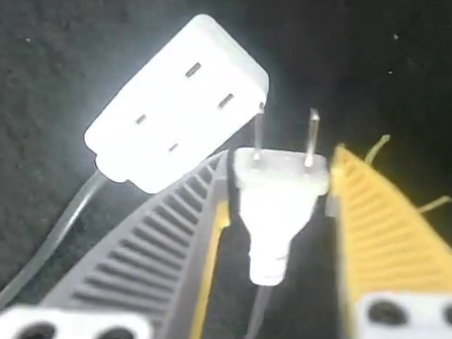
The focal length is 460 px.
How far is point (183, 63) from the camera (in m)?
0.130
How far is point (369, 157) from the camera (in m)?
0.161
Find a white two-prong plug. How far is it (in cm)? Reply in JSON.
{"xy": [274, 204], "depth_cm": 12.8}
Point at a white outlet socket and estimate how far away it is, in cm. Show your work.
Pixel: (180, 103)
Endpoints: (110, 178), (242, 49)
Size in pixels = sqrt((242 - 110)^2 + (178 - 49)^2) = 185 px
Actual size: about 5.9 cm
Depth = focal length * actual size / size in pixels = 460 * 5.9 / 185 = 14.7 cm
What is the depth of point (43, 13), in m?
0.145
